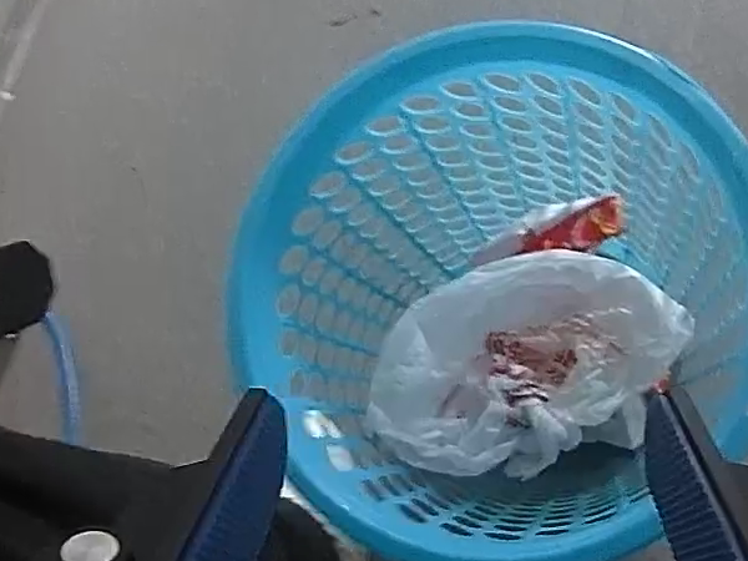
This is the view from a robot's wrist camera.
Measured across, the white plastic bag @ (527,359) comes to 0.175 meters.
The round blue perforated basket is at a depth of 0.451 meters.
